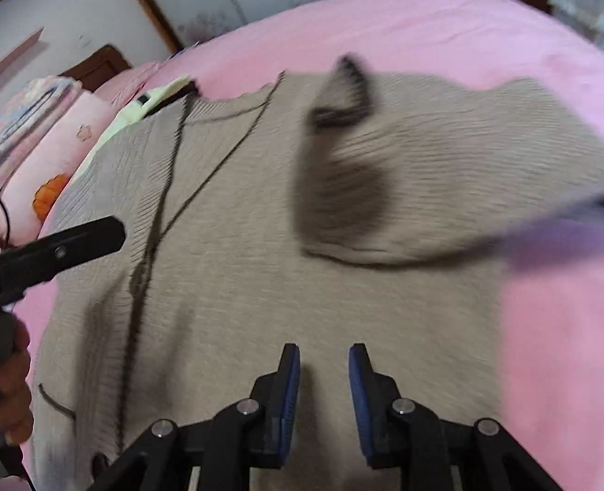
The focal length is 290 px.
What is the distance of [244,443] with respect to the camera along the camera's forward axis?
0.06 metres

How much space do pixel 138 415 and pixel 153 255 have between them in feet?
0.42

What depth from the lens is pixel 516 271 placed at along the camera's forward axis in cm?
11.3

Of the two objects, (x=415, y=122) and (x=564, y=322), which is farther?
(x=415, y=122)

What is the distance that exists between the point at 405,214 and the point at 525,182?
7.3cm

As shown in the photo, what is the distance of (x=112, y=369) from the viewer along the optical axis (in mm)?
168

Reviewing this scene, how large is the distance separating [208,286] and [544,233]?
0.681 ft

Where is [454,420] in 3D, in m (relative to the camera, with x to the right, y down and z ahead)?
(0.063, 0.071, 0.088)

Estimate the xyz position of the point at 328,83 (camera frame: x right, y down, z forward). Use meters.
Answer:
(0.024, -0.168, 0.258)

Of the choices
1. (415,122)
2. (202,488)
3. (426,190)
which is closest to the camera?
(202,488)

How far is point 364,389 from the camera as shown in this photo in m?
0.08

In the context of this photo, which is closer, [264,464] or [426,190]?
[264,464]

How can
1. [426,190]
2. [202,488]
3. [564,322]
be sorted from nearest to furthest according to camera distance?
[202,488]
[564,322]
[426,190]

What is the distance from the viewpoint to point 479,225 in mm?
122

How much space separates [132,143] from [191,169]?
0.17m

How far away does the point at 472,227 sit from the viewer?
12.4 centimetres

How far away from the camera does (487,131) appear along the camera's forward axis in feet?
0.49

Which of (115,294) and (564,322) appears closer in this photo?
(564,322)

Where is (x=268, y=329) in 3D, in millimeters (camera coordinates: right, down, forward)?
(-18, 44, 144)

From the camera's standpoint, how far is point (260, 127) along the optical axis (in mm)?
260

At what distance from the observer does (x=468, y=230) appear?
0.407 feet

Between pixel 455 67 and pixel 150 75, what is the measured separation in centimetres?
156.4

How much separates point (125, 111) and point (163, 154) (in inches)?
14.04
